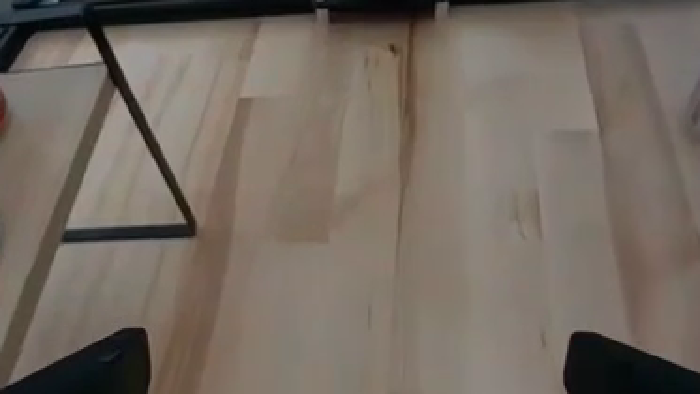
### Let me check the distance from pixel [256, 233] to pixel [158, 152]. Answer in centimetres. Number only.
9.1

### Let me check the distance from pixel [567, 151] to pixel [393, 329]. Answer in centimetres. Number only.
18.8

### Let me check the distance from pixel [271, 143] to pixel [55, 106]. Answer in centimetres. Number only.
20.0

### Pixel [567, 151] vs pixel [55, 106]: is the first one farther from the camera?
Yes

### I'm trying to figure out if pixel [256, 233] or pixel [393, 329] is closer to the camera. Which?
pixel [393, 329]

